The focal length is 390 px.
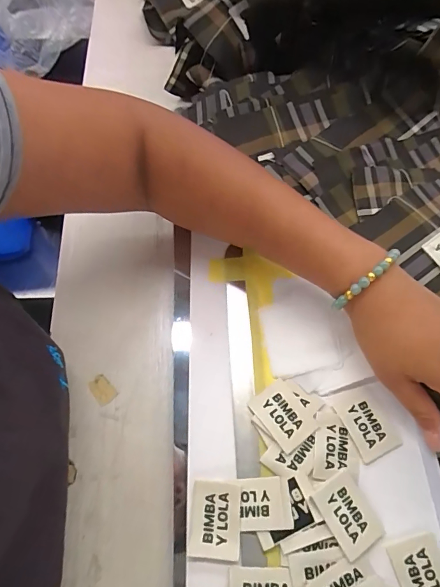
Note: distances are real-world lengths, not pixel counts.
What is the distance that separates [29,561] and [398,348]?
0.260m

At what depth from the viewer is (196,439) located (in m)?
0.297

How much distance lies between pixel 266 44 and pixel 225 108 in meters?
0.096

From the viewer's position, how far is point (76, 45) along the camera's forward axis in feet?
2.272

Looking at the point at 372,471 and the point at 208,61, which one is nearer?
the point at 372,471

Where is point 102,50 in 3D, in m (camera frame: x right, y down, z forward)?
(-0.169, -0.350, 0.609)

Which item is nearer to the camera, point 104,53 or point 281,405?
point 281,405

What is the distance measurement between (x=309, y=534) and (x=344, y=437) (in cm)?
7.3

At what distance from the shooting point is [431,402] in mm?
271

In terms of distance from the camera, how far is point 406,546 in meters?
0.256

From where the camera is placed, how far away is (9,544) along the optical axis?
20.2 centimetres

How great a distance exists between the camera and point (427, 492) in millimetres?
271

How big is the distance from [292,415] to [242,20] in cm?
41.5

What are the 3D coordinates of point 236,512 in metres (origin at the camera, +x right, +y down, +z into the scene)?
(0.012, 0.155, 0.268)

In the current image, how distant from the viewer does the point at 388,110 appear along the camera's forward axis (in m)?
0.412

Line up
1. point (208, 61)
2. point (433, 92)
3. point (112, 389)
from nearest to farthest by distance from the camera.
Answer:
point (112, 389) < point (433, 92) < point (208, 61)

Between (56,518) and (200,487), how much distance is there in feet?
0.313

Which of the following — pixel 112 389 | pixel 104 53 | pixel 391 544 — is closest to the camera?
pixel 391 544

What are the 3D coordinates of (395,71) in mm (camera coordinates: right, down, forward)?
(173, -215, 395)

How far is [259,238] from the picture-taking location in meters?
0.303

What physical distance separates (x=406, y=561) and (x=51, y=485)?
0.784ft

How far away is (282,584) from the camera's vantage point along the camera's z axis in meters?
0.249
